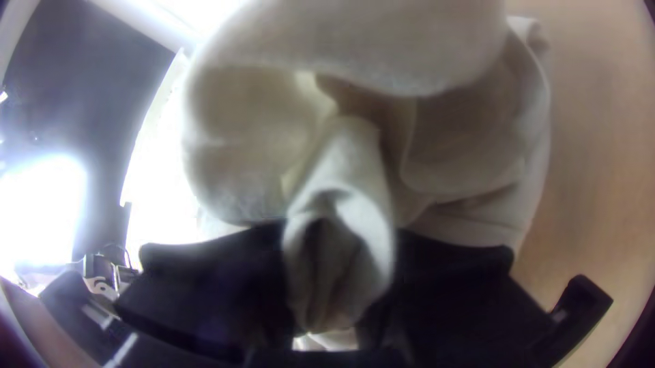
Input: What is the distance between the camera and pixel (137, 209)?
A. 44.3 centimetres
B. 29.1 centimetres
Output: A
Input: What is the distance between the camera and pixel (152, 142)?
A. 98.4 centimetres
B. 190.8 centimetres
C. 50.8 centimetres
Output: C
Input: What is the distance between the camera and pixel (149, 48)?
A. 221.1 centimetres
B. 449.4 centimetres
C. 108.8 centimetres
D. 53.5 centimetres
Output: C
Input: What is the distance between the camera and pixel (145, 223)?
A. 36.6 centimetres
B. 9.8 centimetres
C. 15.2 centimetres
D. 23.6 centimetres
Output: A
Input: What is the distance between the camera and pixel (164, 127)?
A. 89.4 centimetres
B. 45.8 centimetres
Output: B
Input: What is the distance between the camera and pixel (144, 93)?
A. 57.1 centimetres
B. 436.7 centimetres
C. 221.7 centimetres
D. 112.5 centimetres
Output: D
